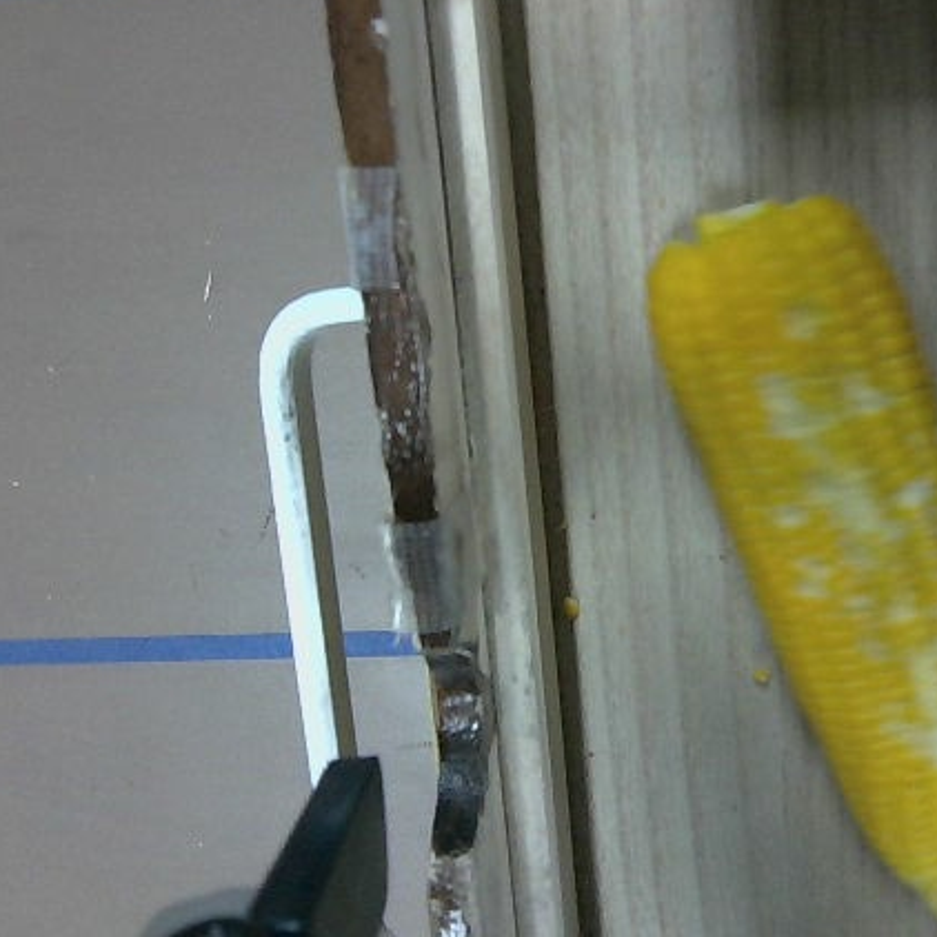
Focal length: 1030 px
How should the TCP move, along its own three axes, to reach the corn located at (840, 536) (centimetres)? right by 3.5 / up by 2.6 / forward by 5.1
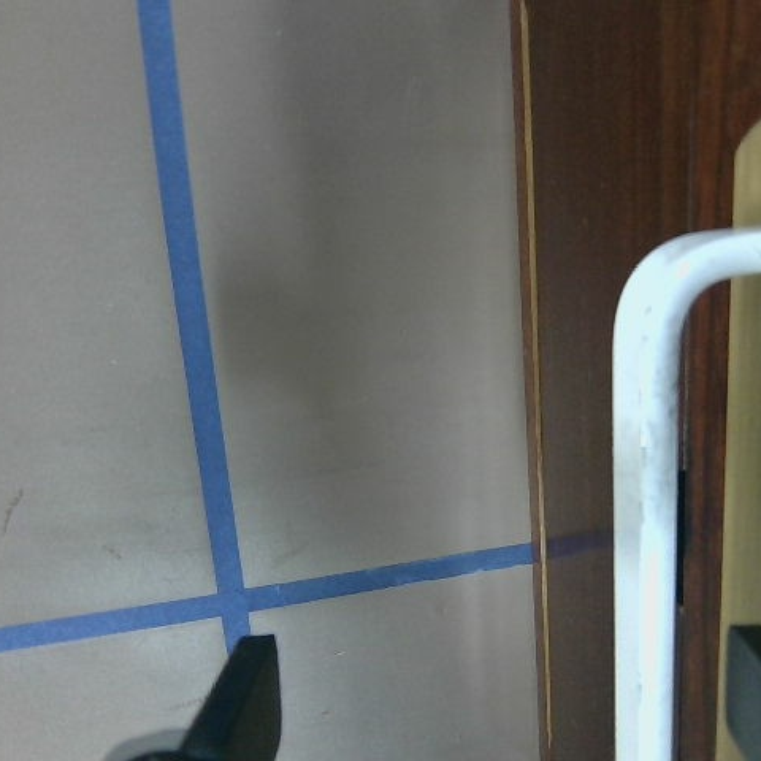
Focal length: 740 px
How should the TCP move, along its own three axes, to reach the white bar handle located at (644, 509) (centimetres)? right by 2.6 / up by 3.6 / back by 1.8
